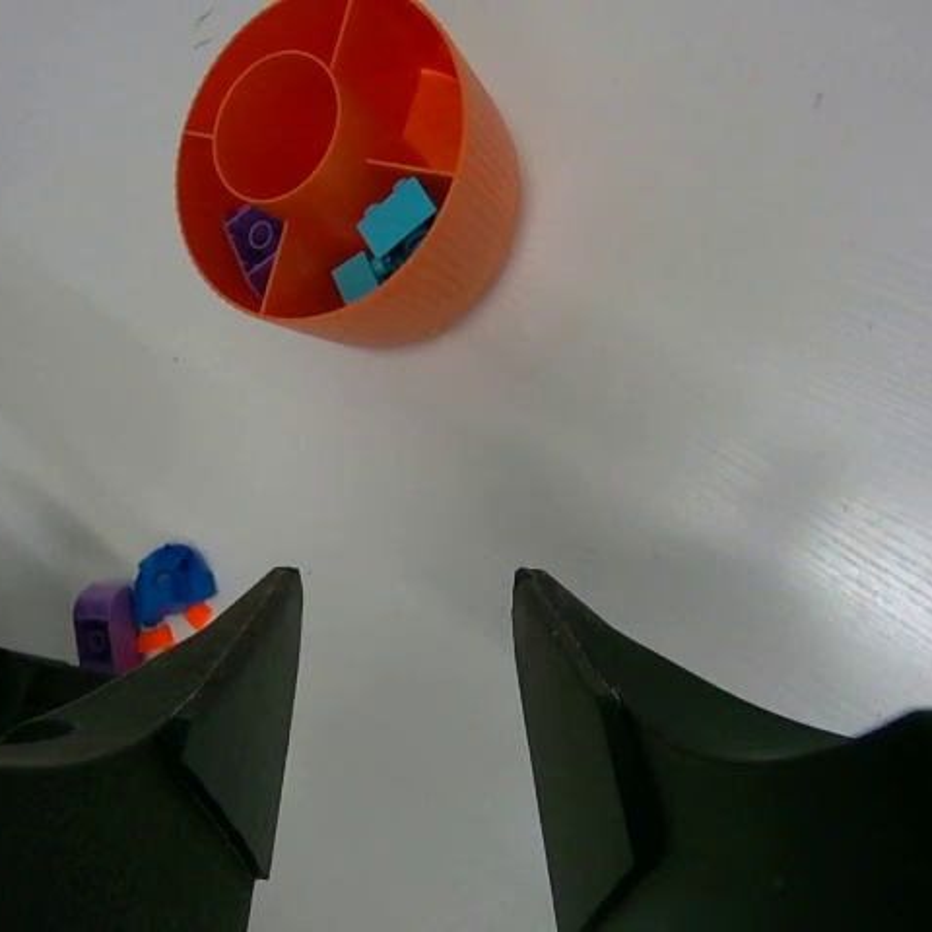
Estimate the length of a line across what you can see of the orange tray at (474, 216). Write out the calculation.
Physical span ≈ 16.2 cm
Edges: (175, 174), (521, 174)
Apparent span = 521 − 175 = 346 px
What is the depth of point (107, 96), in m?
0.51
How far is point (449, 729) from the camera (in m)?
0.39
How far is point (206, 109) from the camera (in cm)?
35.5
